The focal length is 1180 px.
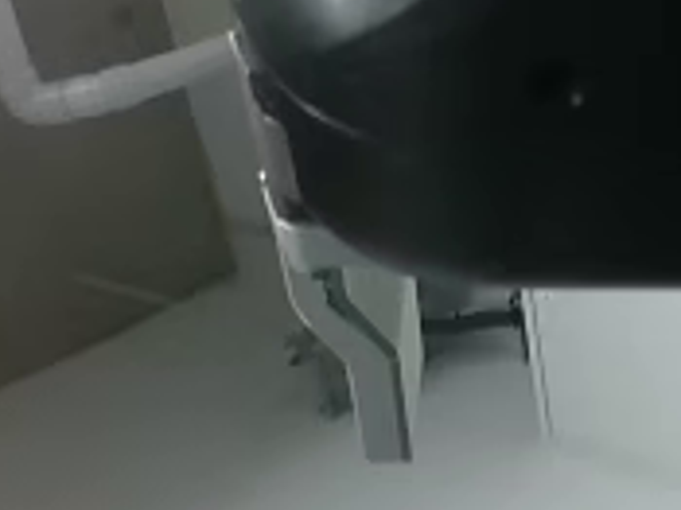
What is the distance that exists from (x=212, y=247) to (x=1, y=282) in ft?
1.587

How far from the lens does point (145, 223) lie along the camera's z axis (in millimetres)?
2619

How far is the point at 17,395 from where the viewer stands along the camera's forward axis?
240.4 centimetres

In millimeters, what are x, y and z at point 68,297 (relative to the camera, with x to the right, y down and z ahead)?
(-542, 91, 2519)

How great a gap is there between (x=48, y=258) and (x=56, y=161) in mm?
191

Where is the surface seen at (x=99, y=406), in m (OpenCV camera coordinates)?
(-0.443, 0.285, 2.288)

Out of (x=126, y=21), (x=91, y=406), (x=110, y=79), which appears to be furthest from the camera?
(x=126, y=21)

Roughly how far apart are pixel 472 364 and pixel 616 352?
1.700 ft

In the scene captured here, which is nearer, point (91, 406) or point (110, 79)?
point (110, 79)

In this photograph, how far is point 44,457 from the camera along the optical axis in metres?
2.145

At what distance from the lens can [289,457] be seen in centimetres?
197.7

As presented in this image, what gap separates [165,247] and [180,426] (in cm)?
60.4

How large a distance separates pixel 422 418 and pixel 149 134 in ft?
3.094

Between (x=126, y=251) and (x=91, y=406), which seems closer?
(x=91, y=406)

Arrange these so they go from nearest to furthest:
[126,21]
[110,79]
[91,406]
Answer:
[110,79]
[91,406]
[126,21]

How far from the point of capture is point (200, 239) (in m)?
2.714

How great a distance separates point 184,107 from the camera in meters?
2.638

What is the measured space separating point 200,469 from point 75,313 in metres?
0.654

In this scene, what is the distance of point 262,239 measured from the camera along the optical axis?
2635 mm

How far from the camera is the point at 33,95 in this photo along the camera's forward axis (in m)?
1.619

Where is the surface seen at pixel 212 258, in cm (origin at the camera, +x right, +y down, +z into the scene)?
(-28.3, 1.1, 274.2)

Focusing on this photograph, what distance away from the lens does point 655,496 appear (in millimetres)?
1661

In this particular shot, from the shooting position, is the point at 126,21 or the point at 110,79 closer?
the point at 110,79
